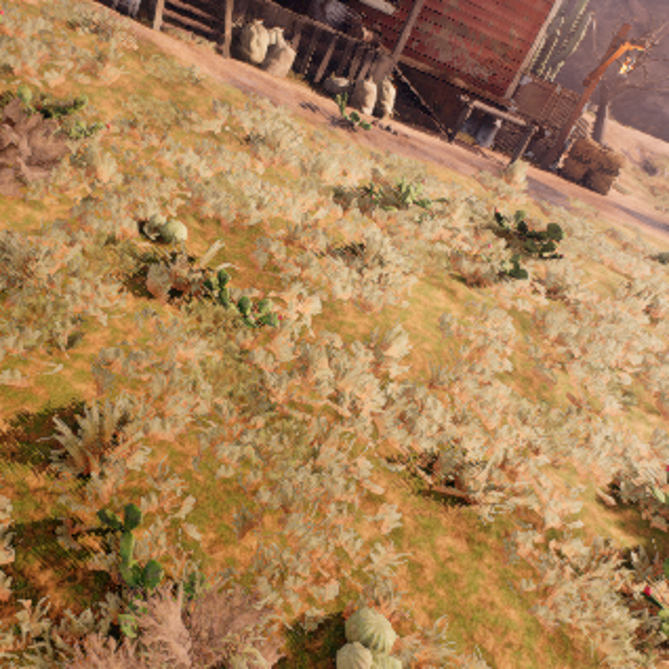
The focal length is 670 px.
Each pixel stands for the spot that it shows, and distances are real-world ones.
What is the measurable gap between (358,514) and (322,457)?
1.43ft

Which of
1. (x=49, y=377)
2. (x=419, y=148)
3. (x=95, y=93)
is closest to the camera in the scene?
(x=49, y=377)

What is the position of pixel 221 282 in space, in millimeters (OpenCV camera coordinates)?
(-926, -406, 5294)

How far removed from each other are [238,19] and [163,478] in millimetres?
10273

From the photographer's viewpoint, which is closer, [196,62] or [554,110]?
[196,62]

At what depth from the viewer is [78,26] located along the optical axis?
8.18 meters

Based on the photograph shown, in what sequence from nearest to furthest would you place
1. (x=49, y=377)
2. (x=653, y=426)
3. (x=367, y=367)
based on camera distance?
(x=49, y=377), (x=367, y=367), (x=653, y=426)

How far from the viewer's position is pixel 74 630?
119 inches

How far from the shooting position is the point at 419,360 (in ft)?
19.8

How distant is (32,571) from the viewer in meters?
3.24

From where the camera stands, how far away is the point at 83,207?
5.81 m

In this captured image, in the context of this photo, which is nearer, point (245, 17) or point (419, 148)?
point (419, 148)

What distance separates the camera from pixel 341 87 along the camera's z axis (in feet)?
41.2

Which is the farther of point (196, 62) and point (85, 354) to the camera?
point (196, 62)

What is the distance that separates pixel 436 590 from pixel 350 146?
20.3 feet

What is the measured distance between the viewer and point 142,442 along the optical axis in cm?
403

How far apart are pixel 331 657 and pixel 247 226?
4.17m

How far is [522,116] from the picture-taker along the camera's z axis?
17195mm

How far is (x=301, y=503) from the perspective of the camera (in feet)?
13.8

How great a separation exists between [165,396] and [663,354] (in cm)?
555

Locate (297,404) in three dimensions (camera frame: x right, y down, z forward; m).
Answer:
(-0.31, 0.53, 5.01)

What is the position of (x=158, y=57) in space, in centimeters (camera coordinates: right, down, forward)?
(-233, -359, 862)

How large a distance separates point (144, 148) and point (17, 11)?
2860mm
